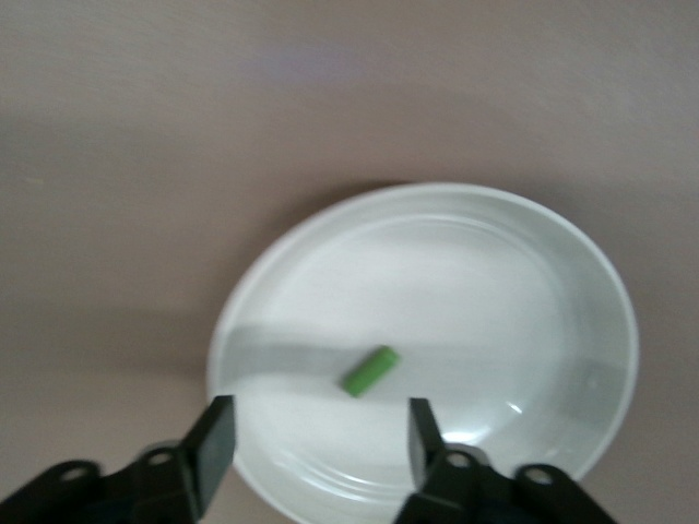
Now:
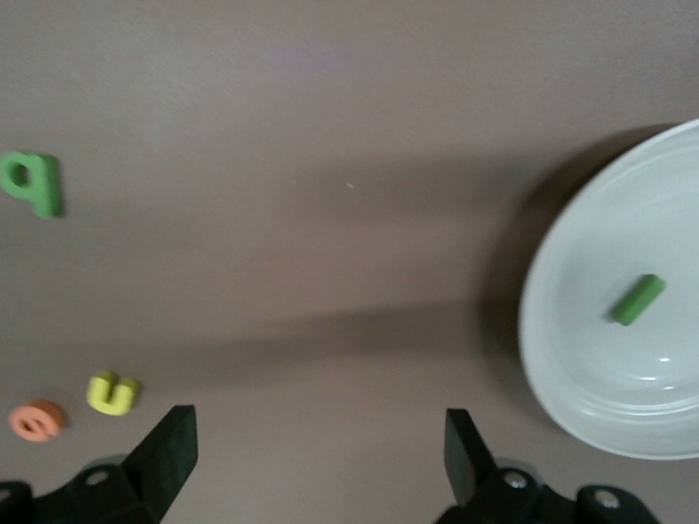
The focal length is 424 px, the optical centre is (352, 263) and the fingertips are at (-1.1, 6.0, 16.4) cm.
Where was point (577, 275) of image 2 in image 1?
[308, 332]
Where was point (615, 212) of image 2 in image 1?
[347, 269]
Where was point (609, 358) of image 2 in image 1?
[336, 429]
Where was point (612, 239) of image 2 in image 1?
[344, 299]
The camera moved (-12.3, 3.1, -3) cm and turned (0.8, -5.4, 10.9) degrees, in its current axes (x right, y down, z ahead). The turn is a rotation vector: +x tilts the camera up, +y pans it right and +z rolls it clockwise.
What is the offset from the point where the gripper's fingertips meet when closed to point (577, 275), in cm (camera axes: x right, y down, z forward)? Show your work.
In image 1: (308, 332)
Lens distortion: small
With the camera's turn undone = (308, 332) rotated by (-0.8, 5.4, -10.9) degrees = (362, 341)
Parallax in x = 362 − 577 = -215 px
Pixels from centre = 362 − 352 = 10 px
Depth = (focal length × move right − pixels from centre × move ahead) ÷ parallax = (424 × (-12.3) − 10 × (-3)) ÷ (-215) = (-5215.2 − (-30)) ÷ (-215) = -5185.2 ÷ (-215) = 24.1 cm
Right of the camera = (x − centre x) × depth ÷ focal length = (577 − 352) × 24.1 ÷ 424 = 12.8 cm
Down from the camera = (y − centre y) × depth ÷ focal length = (275 − 263) × 24.1 ÷ 424 = 0.7 cm
Offset = (right, down, depth) − fingertips = (12.8, 0.7, 24.1) − (-1.1, 6.0, 16.4) = (13.9, -5.3, 7.7) cm
If I closed now, would that point be between the fingertips? no
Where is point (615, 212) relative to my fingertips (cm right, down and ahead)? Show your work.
In image 1: (347, 269)
Lens distortion: small
With the camera's turn undone = (347, 269) rotated by (-0.8, 5.4, -10.9) degrees = (389, 272)
Parallax in x = 389 − 615 = -226 px
Pixels from centre = 389 − 352 = 37 px
Depth = (focal length × move right − pixels from centre × move ahead) ÷ parallax = (424 × (-12.3) − 37 × (-3)) ÷ (-226) = (-5215.2 − (-111)) ÷ (-226) = -5104.2 ÷ (-226) = 22.6 cm
Right of the camera ≈ 14.2 cm
Down from the camera ≈ -2.8 cm
Offset = (right, down, depth) − fingertips = (14.2, -2.8, 22.6) − (-1.1, 6.0, 16.4) = (15.3, -8.8, 6.2) cm
If I closed now, would that point be between the fingertips? no
